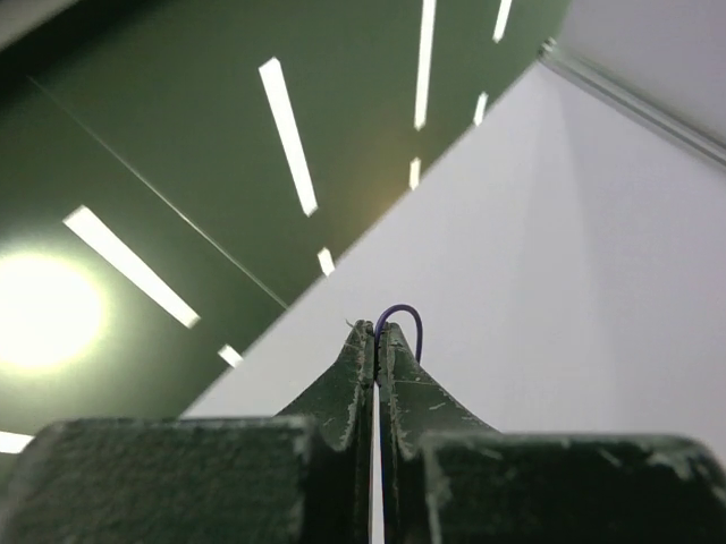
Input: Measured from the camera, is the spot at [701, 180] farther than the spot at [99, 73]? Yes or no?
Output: no
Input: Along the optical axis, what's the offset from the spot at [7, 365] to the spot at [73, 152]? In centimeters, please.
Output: 17.4
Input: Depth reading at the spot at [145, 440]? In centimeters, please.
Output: 3.5
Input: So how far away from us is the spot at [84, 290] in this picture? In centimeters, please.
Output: 89.6
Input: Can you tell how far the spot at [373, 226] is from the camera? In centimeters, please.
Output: 78.9
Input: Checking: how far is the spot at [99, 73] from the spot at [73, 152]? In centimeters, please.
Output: 21.8
